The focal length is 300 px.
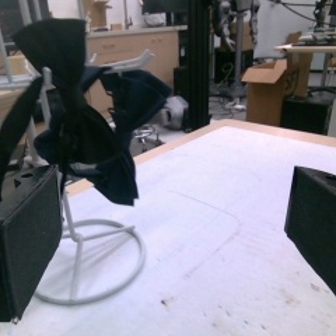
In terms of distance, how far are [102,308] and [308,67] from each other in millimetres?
2732

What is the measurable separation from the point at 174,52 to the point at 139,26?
50.1 cm

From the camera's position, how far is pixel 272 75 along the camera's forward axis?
2.265 meters

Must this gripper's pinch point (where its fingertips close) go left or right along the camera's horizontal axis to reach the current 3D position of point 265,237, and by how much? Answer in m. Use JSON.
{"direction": "right", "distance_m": 0.114}

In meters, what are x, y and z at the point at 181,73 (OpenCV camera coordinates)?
(0.135, -1.011, 3.269)

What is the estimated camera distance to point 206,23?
1.456m

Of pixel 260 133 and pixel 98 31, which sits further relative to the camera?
pixel 98 31

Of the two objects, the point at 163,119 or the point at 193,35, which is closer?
the point at 193,35

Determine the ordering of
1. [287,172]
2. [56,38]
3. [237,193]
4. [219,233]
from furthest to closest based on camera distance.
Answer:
[287,172] > [237,193] > [219,233] > [56,38]

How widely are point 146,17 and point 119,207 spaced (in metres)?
3.532

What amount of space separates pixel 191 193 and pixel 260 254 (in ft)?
0.496

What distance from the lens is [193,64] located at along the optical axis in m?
1.515

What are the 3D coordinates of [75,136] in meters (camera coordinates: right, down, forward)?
(-0.065, -0.022, 0.208)

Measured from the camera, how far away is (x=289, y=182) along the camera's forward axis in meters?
0.489

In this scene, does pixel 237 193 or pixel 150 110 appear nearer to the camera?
pixel 150 110

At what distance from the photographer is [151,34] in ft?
10.603

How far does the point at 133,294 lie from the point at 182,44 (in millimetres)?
3688

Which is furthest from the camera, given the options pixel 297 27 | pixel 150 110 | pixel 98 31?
pixel 297 27

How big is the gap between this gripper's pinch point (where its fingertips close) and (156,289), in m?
0.219

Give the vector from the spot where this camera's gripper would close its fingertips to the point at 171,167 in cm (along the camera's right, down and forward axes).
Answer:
(0.4, -0.9, 44.1)

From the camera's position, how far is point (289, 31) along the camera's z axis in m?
5.087

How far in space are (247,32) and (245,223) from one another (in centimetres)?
377.7

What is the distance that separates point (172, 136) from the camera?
96.30 inches

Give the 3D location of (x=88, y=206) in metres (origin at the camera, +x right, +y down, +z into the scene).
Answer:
(-0.118, 0.057, 0.442)

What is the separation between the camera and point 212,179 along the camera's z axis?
0.506 m

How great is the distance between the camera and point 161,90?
0.258 m

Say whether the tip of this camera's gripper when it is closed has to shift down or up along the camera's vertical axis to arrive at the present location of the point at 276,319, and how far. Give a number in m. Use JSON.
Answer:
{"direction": "down", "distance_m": 0.125}
